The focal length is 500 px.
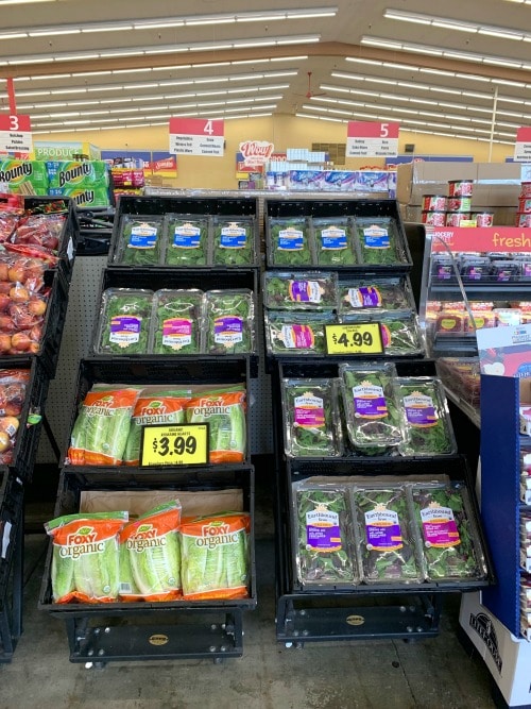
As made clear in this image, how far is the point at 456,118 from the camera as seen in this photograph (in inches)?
711

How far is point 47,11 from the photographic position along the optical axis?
342 inches

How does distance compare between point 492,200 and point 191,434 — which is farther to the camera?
point 492,200

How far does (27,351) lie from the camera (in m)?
2.06

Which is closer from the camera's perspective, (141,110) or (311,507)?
(311,507)

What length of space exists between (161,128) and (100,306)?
828 inches

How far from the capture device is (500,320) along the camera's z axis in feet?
8.59

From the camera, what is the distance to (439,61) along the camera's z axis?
1210 centimetres

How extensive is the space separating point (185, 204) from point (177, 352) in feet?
3.05

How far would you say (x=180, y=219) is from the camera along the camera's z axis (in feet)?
8.80

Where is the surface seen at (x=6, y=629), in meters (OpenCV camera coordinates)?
(-0.95, 1.01, 1.84)

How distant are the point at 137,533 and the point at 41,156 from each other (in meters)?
9.04

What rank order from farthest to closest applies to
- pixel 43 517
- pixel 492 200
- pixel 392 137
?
1. pixel 392 137
2. pixel 492 200
3. pixel 43 517

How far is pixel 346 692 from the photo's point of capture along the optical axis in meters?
1.79

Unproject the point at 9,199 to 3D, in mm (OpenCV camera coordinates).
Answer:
(-1357, -820, 2650)

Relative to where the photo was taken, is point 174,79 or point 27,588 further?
point 174,79

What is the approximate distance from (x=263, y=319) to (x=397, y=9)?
31.7 feet

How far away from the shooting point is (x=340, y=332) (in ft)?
7.59

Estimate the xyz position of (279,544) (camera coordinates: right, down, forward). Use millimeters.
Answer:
(58, 765, 2018)

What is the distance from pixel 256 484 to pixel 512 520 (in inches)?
64.8

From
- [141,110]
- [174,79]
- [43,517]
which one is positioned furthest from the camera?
[141,110]

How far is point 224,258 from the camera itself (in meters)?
2.54

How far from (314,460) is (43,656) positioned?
1.29m
